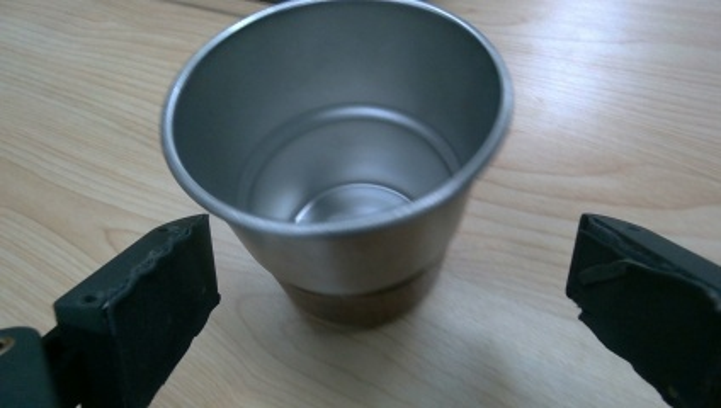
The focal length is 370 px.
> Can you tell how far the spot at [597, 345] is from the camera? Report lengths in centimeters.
About 13 centimeters.
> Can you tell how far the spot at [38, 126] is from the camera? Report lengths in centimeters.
About 21 centimeters.
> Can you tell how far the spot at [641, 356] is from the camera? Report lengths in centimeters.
About 7 centimeters.
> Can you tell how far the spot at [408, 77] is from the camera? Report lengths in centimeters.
About 12 centimeters.
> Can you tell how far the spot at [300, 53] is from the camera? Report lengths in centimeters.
About 12 centimeters.
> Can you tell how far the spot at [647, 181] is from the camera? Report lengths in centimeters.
About 16 centimeters.
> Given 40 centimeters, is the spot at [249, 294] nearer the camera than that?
Yes.
